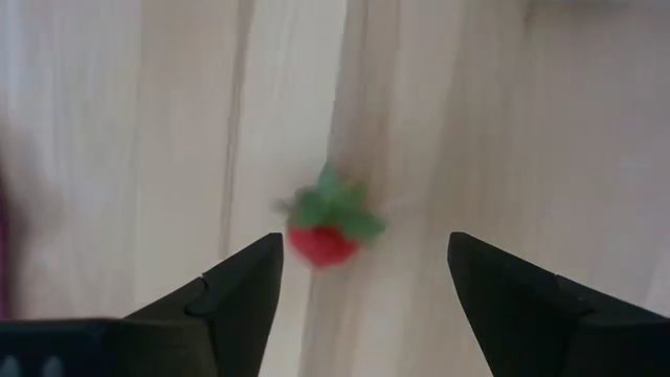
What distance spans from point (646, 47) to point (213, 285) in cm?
16.9

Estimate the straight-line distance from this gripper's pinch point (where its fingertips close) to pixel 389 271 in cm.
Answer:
5.2

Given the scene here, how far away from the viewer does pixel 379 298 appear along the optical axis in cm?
15.9

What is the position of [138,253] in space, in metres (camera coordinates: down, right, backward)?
(0.033, -0.104, -0.175)

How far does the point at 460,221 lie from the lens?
147 mm

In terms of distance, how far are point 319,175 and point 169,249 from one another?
0.09 meters

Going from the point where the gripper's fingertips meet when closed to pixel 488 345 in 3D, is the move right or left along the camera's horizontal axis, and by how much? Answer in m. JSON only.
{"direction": "right", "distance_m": 0.028}

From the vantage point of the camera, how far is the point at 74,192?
174 mm

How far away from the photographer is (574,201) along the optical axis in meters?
0.14

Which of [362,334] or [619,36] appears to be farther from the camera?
[362,334]

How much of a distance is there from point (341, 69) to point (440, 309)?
0.12m

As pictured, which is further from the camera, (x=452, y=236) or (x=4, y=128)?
(x=4, y=128)

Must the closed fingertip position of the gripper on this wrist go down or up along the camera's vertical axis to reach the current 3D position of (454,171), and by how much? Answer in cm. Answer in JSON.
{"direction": "up", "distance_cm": 2.8}

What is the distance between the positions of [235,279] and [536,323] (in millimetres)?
62

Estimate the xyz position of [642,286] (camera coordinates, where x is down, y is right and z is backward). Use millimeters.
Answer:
(40, 127, -140)

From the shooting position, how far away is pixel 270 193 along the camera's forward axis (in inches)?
6.25

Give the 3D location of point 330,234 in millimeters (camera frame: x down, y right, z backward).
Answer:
(19, -3, -148)

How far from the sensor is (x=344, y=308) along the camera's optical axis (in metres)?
0.16

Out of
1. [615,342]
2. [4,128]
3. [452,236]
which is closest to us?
[615,342]

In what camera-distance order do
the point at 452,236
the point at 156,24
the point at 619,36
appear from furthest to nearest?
the point at 156,24 > the point at 619,36 > the point at 452,236

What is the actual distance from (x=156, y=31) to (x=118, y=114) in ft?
0.14

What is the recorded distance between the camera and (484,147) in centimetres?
14.0

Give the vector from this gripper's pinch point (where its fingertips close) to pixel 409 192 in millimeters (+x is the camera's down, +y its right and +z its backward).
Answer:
(-19, 21, -39)

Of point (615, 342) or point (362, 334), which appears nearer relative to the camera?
point (615, 342)

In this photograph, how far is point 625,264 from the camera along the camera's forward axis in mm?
140

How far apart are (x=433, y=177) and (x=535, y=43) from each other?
2.55 inches

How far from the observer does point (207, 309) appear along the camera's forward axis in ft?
0.20
